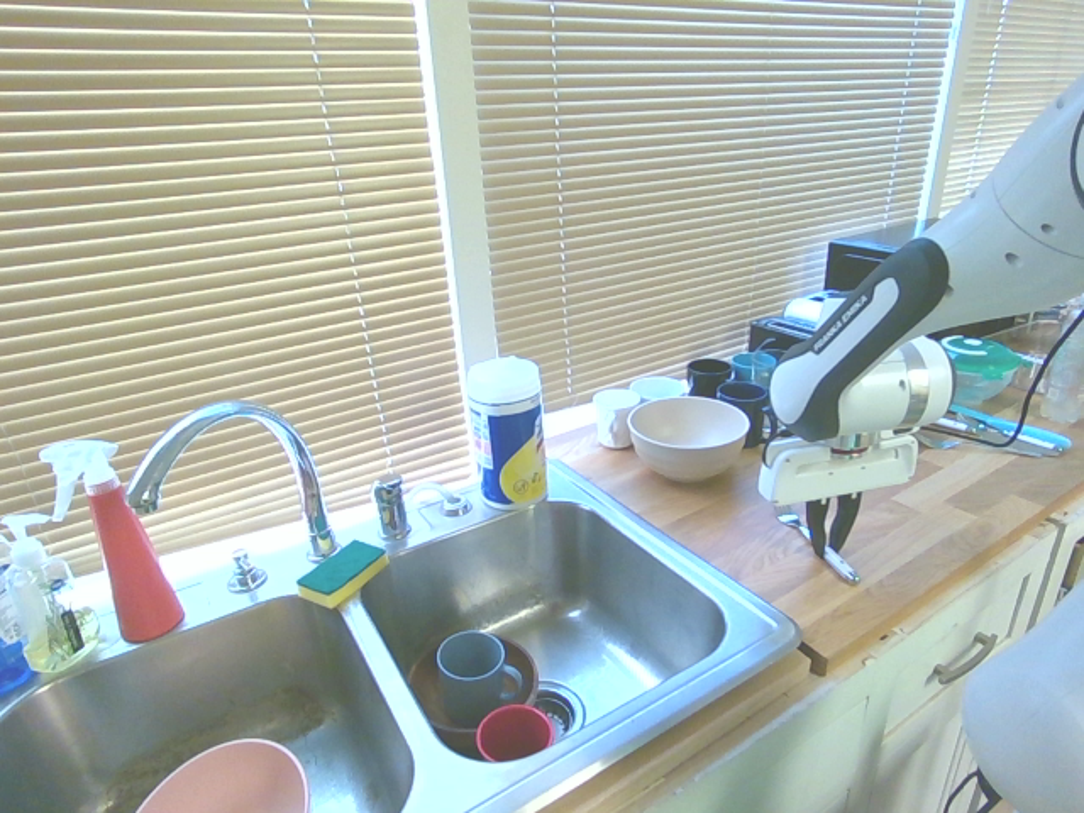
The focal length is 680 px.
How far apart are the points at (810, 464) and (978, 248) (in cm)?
36.9
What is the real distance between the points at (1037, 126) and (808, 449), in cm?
42.5
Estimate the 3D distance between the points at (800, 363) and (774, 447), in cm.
17.4
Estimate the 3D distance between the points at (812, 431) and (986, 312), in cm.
19.3
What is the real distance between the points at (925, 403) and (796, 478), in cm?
18.7
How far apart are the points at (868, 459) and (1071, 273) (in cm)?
39.5
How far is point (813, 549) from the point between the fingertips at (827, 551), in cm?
2.1
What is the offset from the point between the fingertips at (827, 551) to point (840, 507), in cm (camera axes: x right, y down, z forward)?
0.7, -6.1, -2.3
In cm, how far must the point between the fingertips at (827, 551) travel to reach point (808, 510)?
7.3
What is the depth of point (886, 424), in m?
0.670
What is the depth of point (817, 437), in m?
0.668
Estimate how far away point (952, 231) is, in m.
0.508
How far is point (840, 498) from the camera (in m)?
0.859
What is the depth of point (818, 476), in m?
0.814
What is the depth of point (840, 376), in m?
0.608
